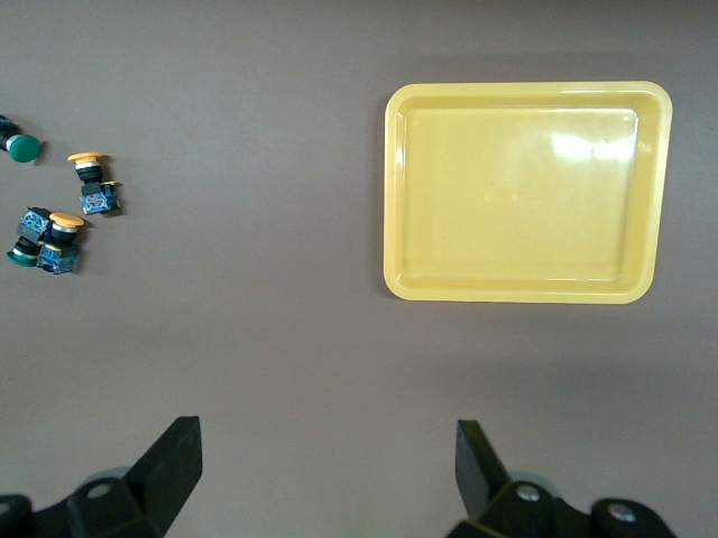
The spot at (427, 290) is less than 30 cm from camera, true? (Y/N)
N

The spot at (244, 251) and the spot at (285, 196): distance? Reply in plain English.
9.5 cm

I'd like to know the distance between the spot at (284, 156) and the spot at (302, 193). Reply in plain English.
About 5.3 cm.

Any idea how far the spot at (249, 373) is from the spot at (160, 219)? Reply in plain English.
Just about 25.0 cm.

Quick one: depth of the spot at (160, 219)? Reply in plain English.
About 59.6 cm from the camera.

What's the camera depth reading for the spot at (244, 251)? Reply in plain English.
Estimated at 59.4 cm.

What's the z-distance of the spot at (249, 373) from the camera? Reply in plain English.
62.2 cm or so.

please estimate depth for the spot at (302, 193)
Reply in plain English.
I'd estimate 57.5 cm.

